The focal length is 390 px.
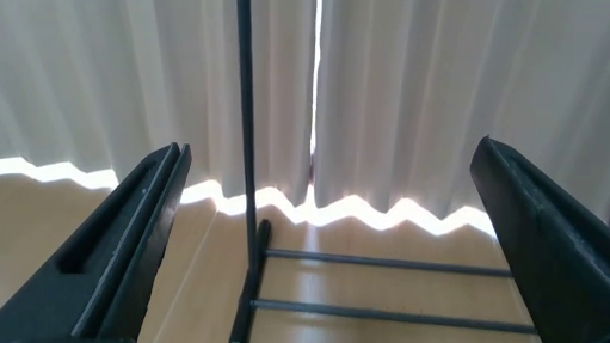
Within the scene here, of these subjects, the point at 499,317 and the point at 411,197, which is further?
the point at 411,197

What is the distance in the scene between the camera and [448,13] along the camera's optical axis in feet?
2.766

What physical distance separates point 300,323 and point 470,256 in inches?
19.48

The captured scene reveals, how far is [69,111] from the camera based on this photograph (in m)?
1.127

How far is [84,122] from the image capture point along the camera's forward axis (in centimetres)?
114.5

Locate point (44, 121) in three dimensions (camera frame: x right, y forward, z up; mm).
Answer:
(-794, 1168, 153)

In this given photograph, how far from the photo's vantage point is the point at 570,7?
80.6cm

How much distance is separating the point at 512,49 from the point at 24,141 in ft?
4.632

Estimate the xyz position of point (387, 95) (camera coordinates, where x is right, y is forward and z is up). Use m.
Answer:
(0.199, 0.950, 0.187)

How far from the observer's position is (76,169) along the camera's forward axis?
1.241 metres

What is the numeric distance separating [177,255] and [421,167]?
0.694m

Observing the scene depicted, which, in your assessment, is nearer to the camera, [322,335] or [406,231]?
[322,335]

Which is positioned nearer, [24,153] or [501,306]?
[501,306]

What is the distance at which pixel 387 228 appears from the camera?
111.8 cm

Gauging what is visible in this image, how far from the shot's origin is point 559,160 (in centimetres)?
99.3

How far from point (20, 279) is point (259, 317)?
1.938ft

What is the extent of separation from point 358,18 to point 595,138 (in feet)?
2.130

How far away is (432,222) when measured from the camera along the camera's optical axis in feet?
3.679

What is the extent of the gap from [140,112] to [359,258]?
0.742m

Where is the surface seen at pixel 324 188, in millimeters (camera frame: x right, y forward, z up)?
(53, 1119, -47)

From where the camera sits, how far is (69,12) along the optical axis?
37.65 inches
